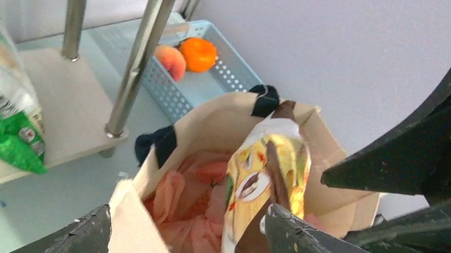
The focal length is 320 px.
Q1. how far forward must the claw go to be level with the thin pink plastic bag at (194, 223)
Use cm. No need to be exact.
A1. 13 centimeters

